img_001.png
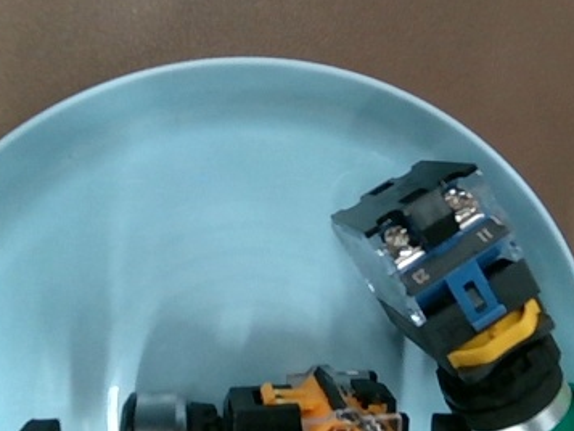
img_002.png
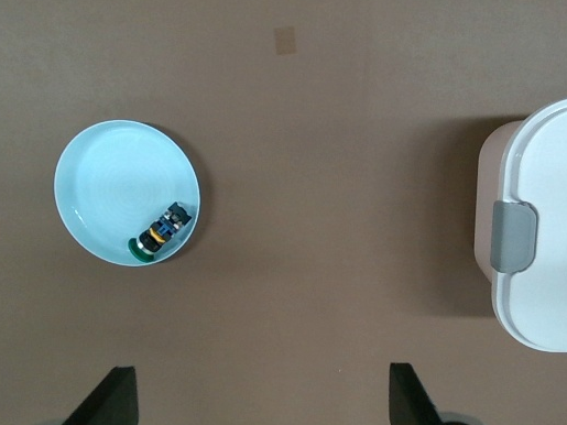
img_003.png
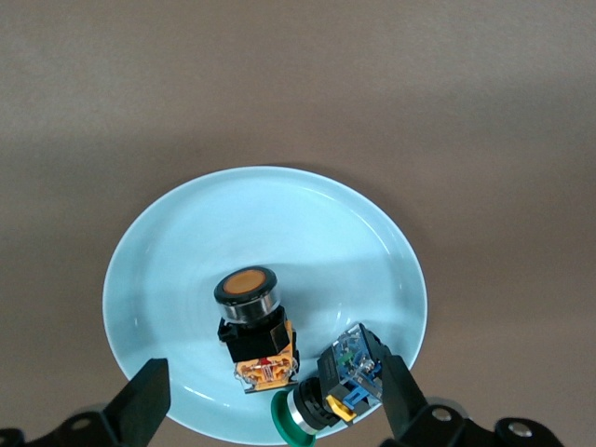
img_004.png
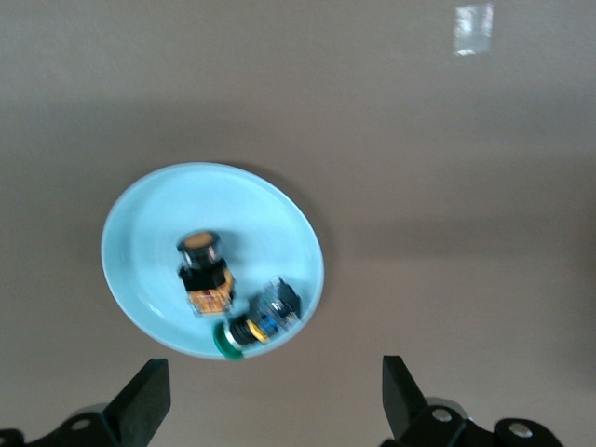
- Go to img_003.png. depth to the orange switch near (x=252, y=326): 19.5 cm
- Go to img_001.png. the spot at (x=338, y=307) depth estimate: 17.1 cm
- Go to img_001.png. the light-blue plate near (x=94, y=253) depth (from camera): 16.2 cm
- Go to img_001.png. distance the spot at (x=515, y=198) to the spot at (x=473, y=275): 2.9 cm
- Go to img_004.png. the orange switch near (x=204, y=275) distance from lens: 29.0 cm
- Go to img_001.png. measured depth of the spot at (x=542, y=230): 15.7 cm
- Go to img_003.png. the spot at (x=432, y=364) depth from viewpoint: 24.5 cm
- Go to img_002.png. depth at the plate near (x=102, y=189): 55.2 cm
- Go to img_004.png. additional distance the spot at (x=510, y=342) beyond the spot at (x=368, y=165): 6.8 cm
